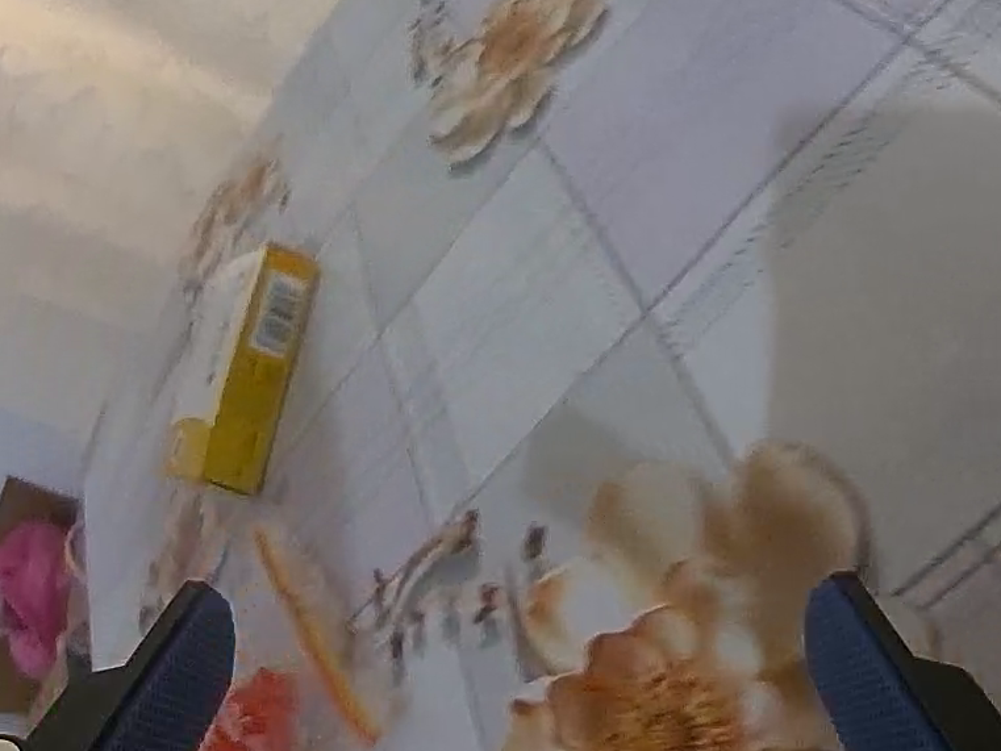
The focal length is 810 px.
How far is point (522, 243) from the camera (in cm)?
26.0
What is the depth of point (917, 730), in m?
0.08
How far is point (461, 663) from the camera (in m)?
0.22
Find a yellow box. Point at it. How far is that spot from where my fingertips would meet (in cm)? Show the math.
Where the fingertips would meet: at (530, 600), depth: about 12.9 cm
Yellow box: at (233, 372), depth: about 34.9 cm
Forward = object depth - fingertip depth = 34.9 - 12.9 = 22.0 cm
Right of the fingertips: about -13.2 cm
Down from the fingertips: about -3.9 cm
Distance = sqrt(forward^2 + right^2 + down^2) = sqrt(22.0^2 + (-13.2)^2 + (-3.9)^2) = 26.0 cm
